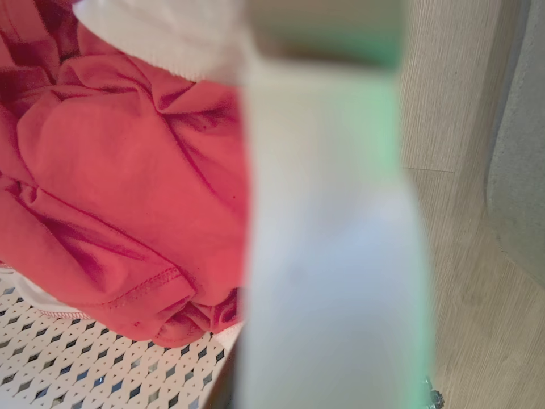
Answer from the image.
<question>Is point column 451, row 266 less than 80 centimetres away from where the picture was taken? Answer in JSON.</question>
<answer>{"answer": true}</answer>
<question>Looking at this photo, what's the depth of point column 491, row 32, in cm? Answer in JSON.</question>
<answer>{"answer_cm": 30.3}</answer>
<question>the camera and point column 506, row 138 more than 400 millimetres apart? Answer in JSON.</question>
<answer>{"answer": false}</answer>
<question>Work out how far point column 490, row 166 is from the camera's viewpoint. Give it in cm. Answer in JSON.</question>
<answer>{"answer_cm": 23.5}</answer>
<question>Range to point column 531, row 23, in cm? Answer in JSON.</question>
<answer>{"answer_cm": 20.2}</answer>
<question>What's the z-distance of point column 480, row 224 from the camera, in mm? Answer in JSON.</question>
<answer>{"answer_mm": 355}</answer>
